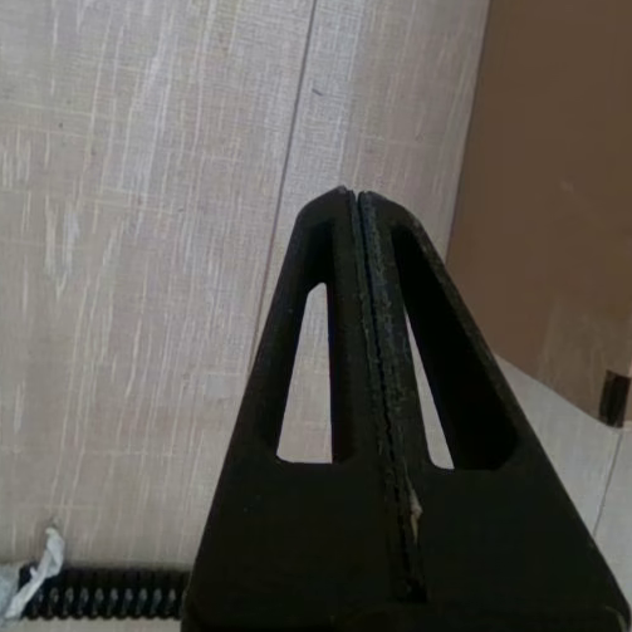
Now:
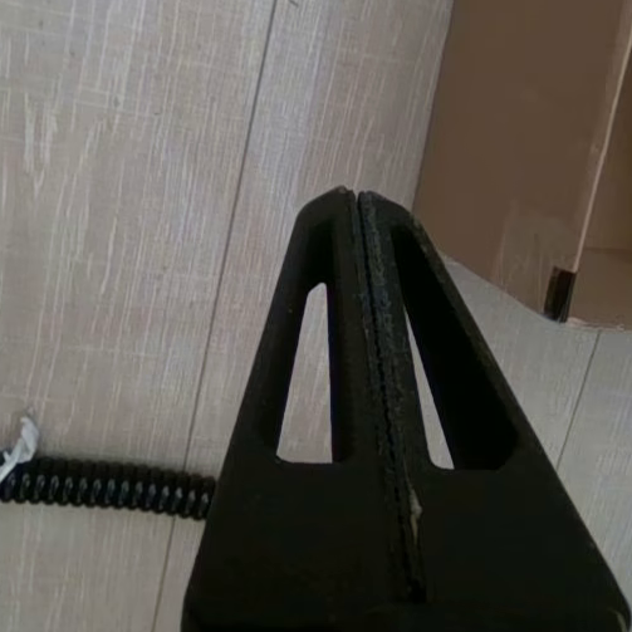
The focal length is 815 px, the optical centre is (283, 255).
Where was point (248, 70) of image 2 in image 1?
[272, 162]
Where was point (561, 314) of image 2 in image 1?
[616, 419]
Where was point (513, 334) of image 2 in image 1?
[545, 413]
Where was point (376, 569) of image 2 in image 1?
on the gripper
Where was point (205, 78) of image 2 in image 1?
[229, 172]
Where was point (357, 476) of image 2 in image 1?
on the gripper
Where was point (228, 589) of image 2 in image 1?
on the gripper
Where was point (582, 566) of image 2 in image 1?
on the gripper
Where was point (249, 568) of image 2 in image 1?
on the gripper
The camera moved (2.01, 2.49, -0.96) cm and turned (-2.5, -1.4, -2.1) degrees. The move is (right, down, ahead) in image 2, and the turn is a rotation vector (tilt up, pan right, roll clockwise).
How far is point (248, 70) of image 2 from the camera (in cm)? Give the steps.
Match in image 1: (272, 162)
Lens distortion: small
Corrected for the turn = (272, 162) rotated by (2.5, 1.4, 2.1) degrees = (296, 126)
Shift in y = 126 − 70 = 56 px
Pixels from centre = 126 − 255 = -129 px
Depth = (focal length × move down − pixels from centre × move ahead) / shift = (815 × 2.49 − (-129) × (-0.96)) / 56 = (2029.35 − 123.84) / 56 = 1905.51 / 56 = 34.0 cm
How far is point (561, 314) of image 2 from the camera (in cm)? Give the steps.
Match in image 1: (616, 419)
Lens distortion: small
Corrected for the turn = (616, 419) rotated by (2.5, 1.4, 2.1) degrees = (631, 396)
Shift in y = 396 − 314 = 82 px
Pixels from centre = 396 − 255 = 141 px
Depth = (focal length × move down − pixels from centre × move ahead) / shift = (815 × 2.49 − 141 × (-0.96)) / 82 = (2029.35 − (-135.36)) / 82 = 2164.71 / 82 = 26.4 cm
